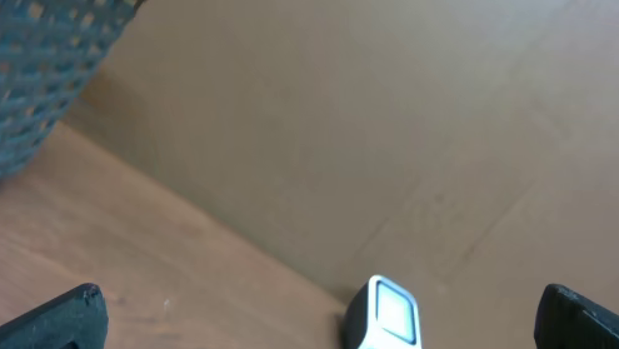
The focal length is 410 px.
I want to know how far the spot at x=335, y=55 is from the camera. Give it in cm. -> 59.9 cm
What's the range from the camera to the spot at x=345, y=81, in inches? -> 23.9 in
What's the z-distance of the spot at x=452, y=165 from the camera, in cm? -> 62.6 cm
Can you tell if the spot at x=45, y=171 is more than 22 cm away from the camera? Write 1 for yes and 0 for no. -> 1
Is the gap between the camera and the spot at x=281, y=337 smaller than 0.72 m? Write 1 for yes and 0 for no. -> 1
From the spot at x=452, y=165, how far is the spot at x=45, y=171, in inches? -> 21.8 in
